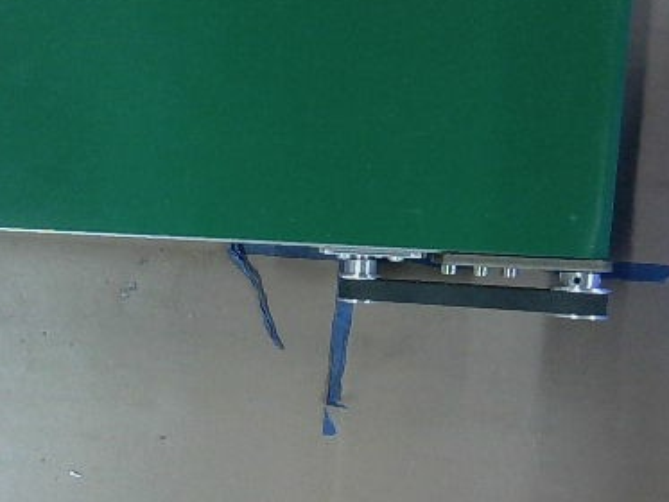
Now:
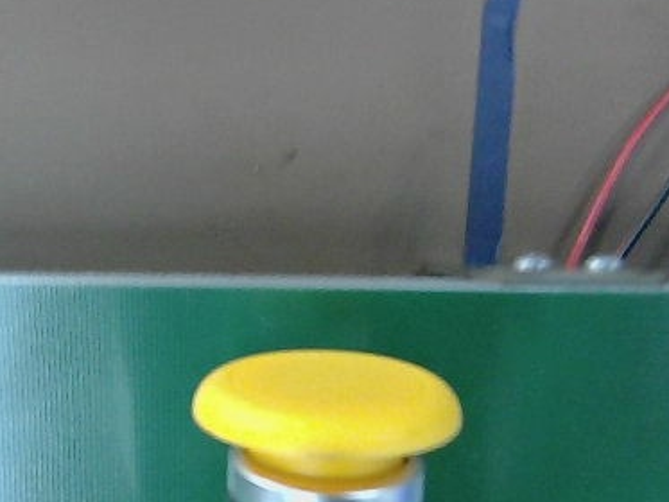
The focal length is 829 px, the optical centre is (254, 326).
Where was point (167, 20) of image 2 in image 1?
out of view
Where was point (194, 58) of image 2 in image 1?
out of view
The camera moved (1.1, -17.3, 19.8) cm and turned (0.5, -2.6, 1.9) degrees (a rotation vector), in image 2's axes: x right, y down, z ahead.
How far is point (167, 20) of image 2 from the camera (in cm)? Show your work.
Match in image 1: out of view, so can't triangulate
Depth by eye ~ 23.1 cm
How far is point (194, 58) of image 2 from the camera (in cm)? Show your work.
Match in image 1: out of view, so can't triangulate
Depth by eye ~ 23.2 cm
